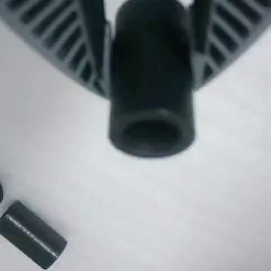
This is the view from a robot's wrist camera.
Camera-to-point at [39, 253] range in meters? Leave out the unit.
0.219
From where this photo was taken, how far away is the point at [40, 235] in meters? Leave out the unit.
0.225
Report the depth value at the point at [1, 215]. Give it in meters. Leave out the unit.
0.238
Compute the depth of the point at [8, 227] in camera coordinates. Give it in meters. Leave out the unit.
0.226
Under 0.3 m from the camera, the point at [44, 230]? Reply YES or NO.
YES
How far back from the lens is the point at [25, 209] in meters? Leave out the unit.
0.238
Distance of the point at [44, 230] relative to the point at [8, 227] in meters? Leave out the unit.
0.031
